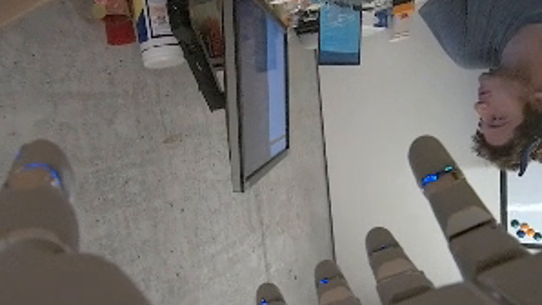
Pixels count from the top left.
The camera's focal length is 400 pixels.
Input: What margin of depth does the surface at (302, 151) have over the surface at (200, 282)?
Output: 84 centimeters.
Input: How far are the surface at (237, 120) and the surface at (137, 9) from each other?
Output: 43 centimeters.
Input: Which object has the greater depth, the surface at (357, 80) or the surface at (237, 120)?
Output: The surface at (357, 80).
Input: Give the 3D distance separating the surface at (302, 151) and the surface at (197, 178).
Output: 90 centimeters.
